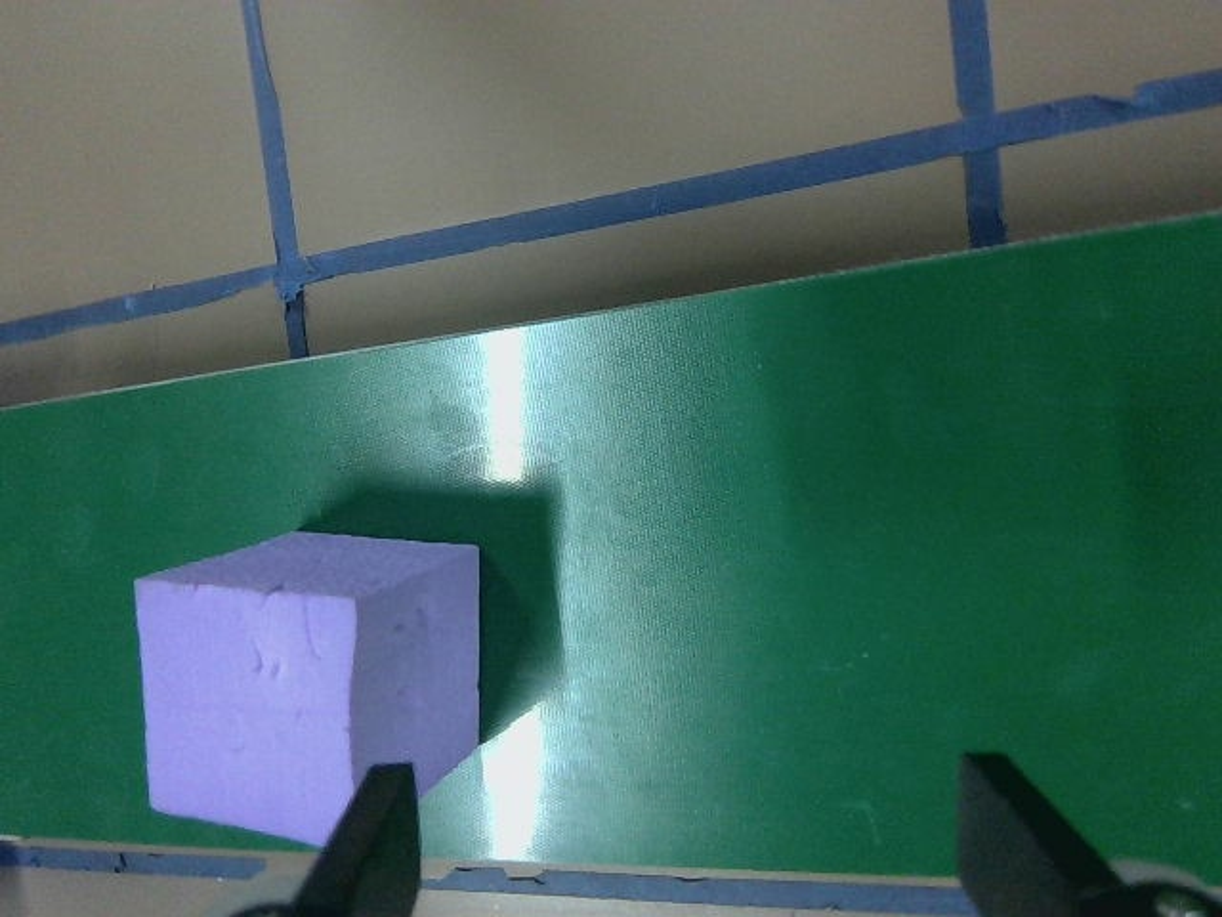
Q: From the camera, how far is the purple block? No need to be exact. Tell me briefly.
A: Depth: 20 centimeters.
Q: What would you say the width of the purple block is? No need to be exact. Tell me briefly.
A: Just about 8 centimeters.
